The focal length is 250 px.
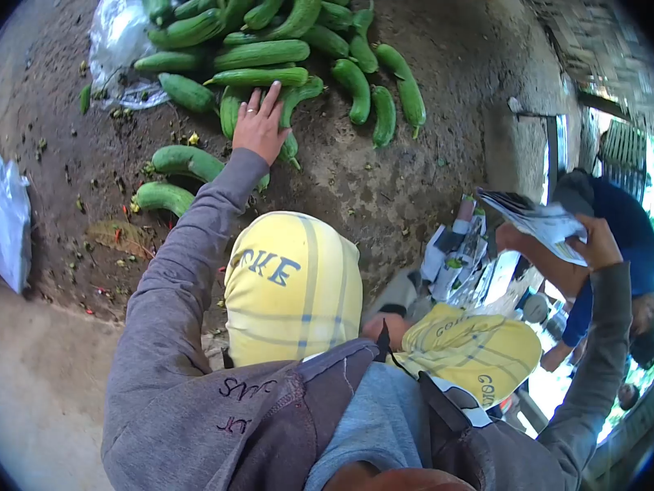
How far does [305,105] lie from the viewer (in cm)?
47.1

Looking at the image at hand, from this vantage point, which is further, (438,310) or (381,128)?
(438,310)

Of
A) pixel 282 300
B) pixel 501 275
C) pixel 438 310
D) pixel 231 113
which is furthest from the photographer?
pixel 501 275

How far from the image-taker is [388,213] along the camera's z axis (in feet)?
2.09

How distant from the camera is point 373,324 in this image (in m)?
0.66

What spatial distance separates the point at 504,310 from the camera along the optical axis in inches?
48.27

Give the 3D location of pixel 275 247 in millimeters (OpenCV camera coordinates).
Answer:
(-43, 1, 207)

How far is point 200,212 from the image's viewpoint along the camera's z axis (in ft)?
1.04

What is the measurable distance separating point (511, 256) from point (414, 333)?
0.82m

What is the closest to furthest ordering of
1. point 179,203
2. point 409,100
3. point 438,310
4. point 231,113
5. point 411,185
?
point 231,113, point 179,203, point 409,100, point 438,310, point 411,185

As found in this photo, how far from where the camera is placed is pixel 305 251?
20.7cm

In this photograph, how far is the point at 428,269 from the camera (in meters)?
0.72

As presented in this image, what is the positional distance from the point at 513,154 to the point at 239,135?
95.4cm

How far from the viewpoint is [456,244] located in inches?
28.96

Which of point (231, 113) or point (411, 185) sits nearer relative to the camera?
point (231, 113)

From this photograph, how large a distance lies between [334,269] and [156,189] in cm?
40.0

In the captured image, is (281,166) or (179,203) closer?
(179,203)

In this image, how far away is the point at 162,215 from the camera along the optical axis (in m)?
0.47

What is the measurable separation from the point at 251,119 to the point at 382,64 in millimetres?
355

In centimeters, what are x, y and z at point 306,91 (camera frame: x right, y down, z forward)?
(-3.8, -29.6, 41.9)

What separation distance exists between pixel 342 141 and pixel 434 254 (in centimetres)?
42.1

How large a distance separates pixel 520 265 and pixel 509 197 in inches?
39.58

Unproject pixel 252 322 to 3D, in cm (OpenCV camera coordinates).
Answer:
(-7.1, 7.3, 22.5)
